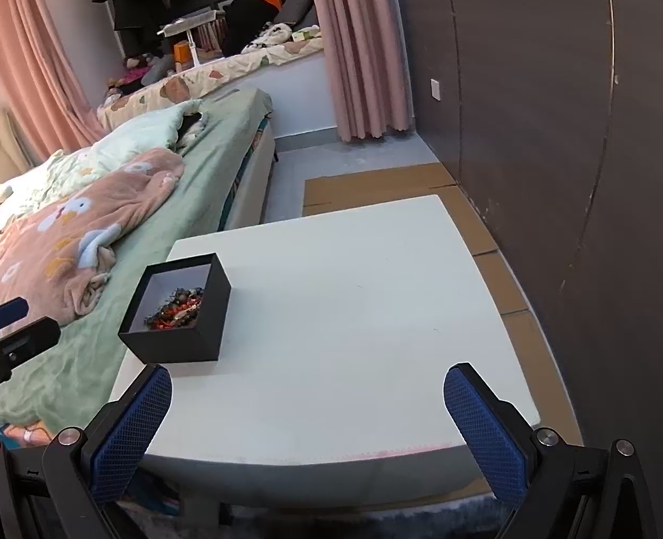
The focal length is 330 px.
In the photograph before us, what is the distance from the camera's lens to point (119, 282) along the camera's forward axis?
468 millimetres

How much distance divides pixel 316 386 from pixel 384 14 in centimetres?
171.2

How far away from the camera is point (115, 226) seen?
1.748ft

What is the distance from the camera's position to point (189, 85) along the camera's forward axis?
1.540 m

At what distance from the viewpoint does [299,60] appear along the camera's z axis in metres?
1.526

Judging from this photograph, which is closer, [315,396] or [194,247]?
[315,396]

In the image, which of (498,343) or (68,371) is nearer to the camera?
(498,343)

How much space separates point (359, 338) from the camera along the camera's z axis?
32.5 cm

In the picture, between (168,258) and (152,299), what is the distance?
135mm

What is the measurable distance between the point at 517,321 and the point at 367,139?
142.4cm

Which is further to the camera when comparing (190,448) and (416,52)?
(416,52)

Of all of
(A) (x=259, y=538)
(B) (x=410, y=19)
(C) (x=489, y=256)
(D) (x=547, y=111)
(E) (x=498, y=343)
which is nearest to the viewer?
(E) (x=498, y=343)

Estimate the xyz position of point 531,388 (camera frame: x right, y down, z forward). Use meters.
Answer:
(0.489, 0.283, 0.644)

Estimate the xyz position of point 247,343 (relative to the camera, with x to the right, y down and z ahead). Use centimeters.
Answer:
(-9.2, 8.1, 34.2)

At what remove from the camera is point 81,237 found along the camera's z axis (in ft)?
1.565

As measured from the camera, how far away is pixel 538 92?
0.566m

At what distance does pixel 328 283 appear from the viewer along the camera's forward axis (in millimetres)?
392

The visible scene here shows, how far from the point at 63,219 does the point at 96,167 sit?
427 millimetres

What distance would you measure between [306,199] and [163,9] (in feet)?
6.771

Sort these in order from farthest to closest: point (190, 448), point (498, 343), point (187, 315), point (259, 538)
point (259, 538) → point (187, 315) → point (498, 343) → point (190, 448)

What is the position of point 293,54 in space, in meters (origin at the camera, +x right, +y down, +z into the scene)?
(-0.185, -1.169, 1.494)

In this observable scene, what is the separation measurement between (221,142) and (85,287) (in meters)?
0.671

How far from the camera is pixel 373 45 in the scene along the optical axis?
4.526 feet
